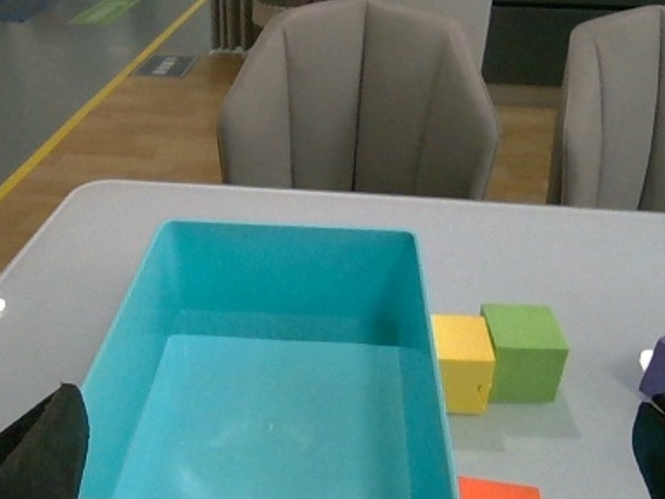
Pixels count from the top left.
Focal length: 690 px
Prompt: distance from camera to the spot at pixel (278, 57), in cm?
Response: Approx. 100.4 cm

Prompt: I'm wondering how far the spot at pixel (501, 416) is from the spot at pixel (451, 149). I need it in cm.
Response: Approx. 52.4 cm

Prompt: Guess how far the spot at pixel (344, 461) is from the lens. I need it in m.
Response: Approx. 0.537 m

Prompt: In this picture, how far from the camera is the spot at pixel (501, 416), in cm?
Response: Approx. 59.2 cm

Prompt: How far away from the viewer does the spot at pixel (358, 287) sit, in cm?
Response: Approx. 67.9 cm

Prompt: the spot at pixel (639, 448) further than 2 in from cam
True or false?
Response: True

